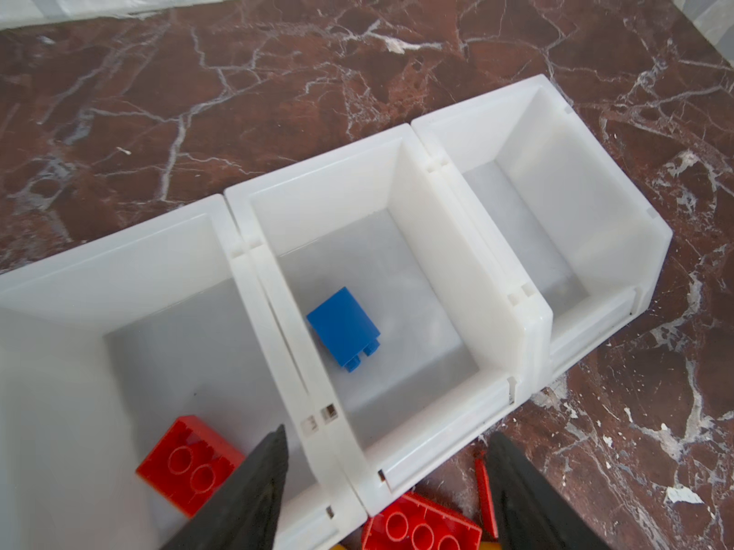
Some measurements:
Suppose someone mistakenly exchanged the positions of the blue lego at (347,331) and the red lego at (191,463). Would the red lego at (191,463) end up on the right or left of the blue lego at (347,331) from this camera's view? right
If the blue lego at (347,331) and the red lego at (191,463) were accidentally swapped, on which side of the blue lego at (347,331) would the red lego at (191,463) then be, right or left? right
